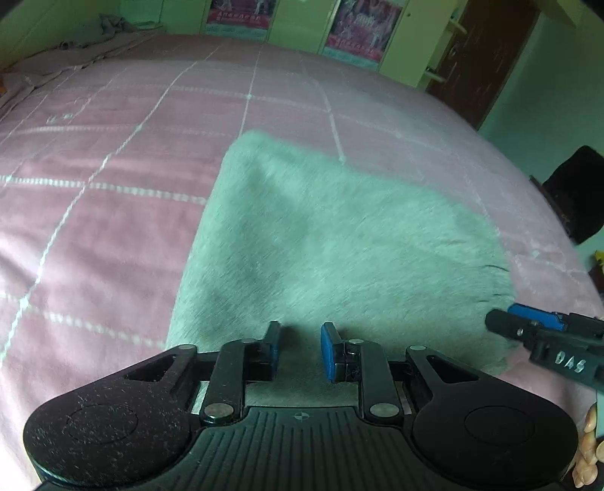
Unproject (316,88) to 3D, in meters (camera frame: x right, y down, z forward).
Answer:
(0.036, -0.425, 0.606)

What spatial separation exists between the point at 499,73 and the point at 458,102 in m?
0.652

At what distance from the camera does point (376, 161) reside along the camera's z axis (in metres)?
0.411

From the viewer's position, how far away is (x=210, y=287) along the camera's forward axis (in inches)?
6.47

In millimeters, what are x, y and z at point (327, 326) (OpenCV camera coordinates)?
(13, 33, 144)

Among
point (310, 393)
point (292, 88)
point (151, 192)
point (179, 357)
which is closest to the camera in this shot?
point (179, 357)

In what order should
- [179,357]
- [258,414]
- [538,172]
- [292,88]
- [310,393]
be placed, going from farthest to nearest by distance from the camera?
[538,172], [292,88], [310,393], [179,357], [258,414]

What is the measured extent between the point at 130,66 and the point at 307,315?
0.754 meters

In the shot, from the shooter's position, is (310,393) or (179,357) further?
(310,393)

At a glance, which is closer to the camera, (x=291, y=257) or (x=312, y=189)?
(x=291, y=257)

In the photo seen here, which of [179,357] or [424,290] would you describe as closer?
[179,357]

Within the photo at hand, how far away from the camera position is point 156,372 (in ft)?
0.261

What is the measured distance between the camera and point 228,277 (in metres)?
0.173

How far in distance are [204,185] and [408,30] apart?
205.0 centimetres

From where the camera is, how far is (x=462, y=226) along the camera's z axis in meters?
0.256

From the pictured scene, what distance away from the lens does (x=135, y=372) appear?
73 mm

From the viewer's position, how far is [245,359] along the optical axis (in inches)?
3.66

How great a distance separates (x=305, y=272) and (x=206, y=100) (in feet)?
1.276

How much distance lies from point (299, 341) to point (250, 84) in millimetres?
563

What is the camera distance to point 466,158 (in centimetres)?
60.5

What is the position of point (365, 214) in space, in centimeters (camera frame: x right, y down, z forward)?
(5.5, -4.1, 23.9)

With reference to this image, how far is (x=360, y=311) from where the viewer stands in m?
0.187

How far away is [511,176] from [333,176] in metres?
0.766
